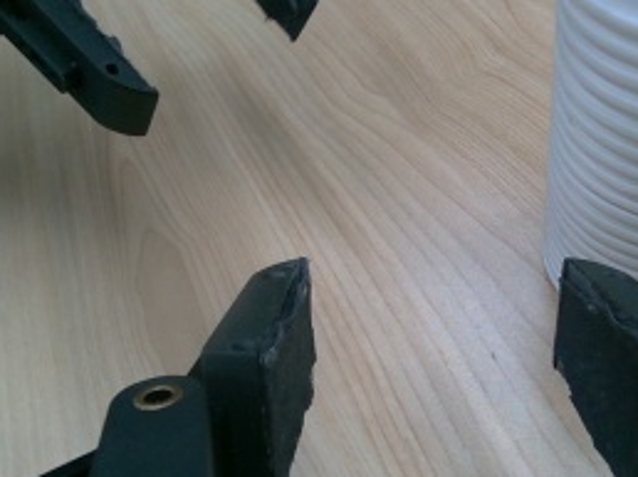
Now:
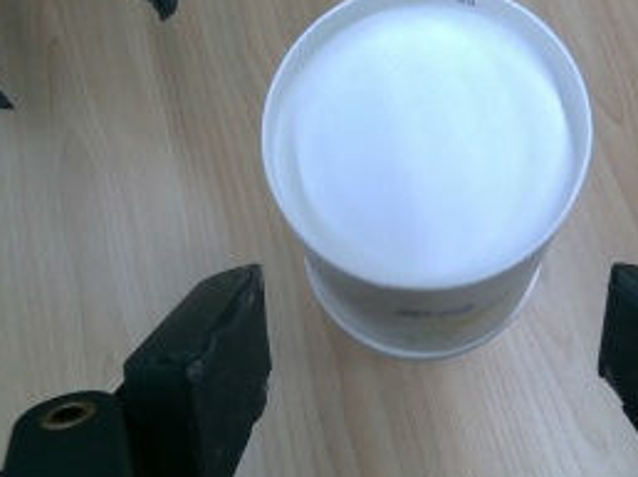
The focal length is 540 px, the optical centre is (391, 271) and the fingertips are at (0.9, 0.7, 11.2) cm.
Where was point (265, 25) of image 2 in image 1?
[347, 87]
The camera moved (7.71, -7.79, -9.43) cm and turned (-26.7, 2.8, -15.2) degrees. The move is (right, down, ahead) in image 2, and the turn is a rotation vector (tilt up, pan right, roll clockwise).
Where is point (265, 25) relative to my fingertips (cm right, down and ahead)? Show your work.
Match in image 1: (347, 87)
Lens distortion: small
With the camera's turn undone = (347, 87) rotated by (26.7, -2.8, 15.2) degrees = (409, -289)
Shift in y = -289 - 25 = -314 px
Pixels from centre = -289 - 271 = -560 px
Depth = (focal length * move down - pixels from centre * move ahead) / shift = (540 * (-7.79) - (-560) * (-9.43)) / (-314) = (-4206.6 - 5280.8) / (-314) = -9487.4 / (-314) = 30.2 cm
Right of the camera = (x - centre x) * depth / focal length = (265 - 391) * 30.2 / 540 = -7.0 cm
Down from the camera = (y - centre y) * depth / focal length = (25 - 271) * 30.2 / 540 = -13.8 cm
From the fingertips = (right, down, depth) - fingertips = (-7.0, -13.8, 30.2) - (0.9, 0.7, 11.2) = (-7.9, -14.5, 19.0) cm
If I closed now, would that point be between the fingertips? no
